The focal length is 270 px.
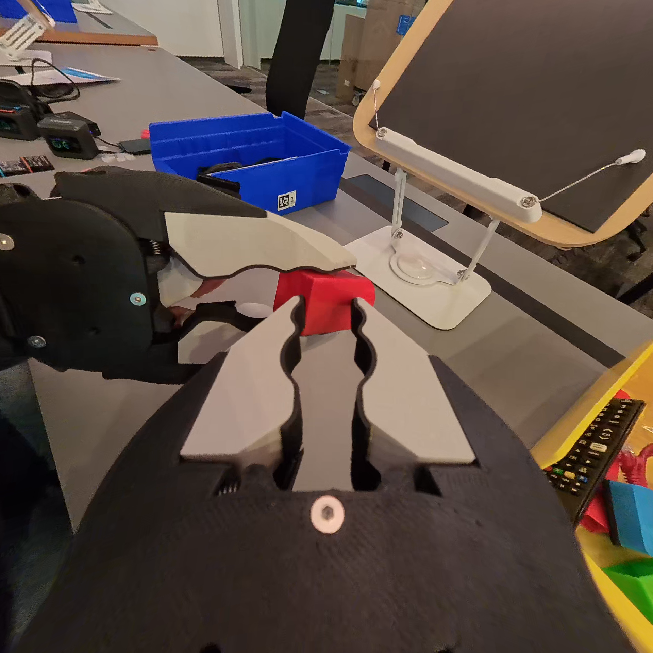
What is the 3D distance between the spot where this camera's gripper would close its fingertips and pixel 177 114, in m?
0.995

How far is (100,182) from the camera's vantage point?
10.0cm

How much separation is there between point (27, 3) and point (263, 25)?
4555mm

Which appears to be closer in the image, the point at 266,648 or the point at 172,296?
the point at 266,648

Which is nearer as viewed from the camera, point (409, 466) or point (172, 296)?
point (409, 466)

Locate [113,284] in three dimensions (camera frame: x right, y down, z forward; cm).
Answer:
(-8.7, -1.7, 11.2)

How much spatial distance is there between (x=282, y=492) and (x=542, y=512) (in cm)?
5.1

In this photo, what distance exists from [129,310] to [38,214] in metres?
0.042

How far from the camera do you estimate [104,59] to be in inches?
42.70

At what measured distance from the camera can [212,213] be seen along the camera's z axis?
11.5 cm

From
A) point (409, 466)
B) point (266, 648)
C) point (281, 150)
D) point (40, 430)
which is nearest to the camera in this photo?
point (266, 648)

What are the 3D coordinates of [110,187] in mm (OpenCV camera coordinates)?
(-80, -51, 101)

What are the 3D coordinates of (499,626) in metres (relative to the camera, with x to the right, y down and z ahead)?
(0.024, 0.042, 0.038)

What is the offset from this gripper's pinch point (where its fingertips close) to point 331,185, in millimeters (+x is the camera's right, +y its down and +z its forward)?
(9, -266, 393)

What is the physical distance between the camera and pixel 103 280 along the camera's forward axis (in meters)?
0.111

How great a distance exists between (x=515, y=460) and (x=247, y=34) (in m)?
5.854

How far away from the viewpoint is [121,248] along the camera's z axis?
0.353 feet

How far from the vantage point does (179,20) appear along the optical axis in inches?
142.63

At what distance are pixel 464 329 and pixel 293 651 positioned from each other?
16.23 inches

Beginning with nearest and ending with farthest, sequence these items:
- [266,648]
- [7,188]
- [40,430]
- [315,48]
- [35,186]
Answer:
[266,648]
[7,188]
[40,430]
[35,186]
[315,48]

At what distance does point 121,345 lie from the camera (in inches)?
4.90

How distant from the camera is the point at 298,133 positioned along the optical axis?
58.7 cm

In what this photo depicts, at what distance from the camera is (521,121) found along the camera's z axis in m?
0.285

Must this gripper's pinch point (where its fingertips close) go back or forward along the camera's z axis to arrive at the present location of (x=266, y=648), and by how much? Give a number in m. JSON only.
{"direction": "back", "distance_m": 0.116}

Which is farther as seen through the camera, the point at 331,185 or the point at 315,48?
the point at 315,48

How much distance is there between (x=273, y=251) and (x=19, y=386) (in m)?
0.360

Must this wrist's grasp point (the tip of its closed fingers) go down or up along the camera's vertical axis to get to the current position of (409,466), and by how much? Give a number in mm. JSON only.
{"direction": "down", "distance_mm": 47}
